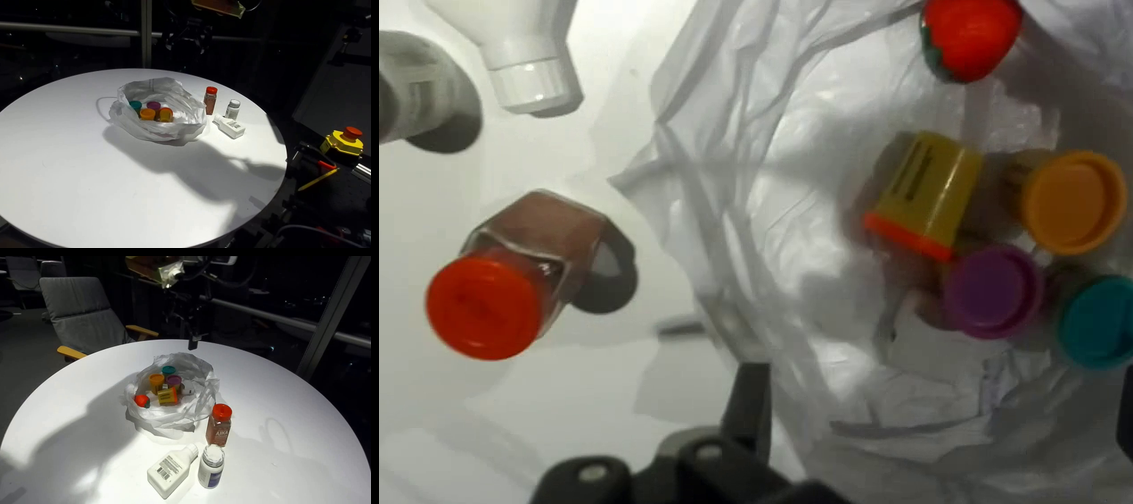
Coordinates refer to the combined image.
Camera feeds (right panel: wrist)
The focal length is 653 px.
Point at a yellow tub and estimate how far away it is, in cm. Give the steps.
Position in the image: (931, 190)
Endpoints: (903, 248), (945, 137)
Size in pixels = √((945 - 903)² + (248 - 137)²) = 119 px
Physical size ≈ 5.9 cm
Distance from the camera = focal length · physical size / size in pixels = 653 · 5.9 / 119 = 32.4 cm
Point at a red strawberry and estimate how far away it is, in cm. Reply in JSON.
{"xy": [974, 27], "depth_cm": 30.1}
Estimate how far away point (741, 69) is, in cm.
29.8
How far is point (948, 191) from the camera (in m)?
0.330
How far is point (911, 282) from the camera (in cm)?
38.4
